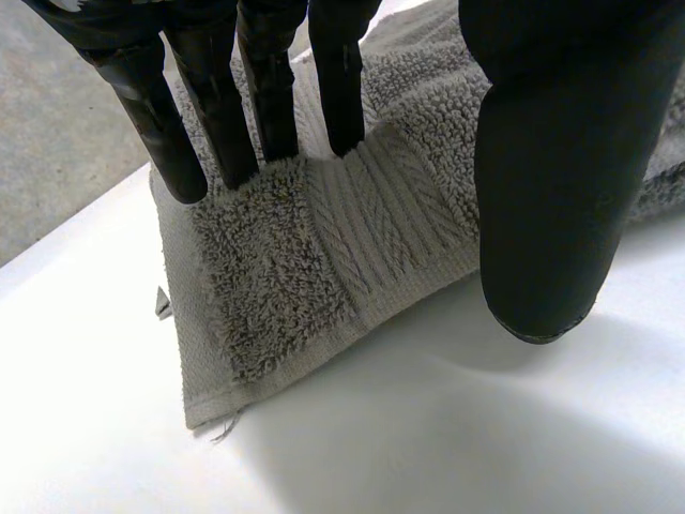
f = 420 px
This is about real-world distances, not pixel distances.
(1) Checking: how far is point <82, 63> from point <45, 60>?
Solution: About 3.7 centimeters.
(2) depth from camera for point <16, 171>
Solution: About 48.4 centimeters.
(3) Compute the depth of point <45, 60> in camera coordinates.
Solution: About 47.6 centimeters.
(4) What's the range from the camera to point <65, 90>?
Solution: About 49.4 centimeters.
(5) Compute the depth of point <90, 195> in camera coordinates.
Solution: About 53.3 centimeters.
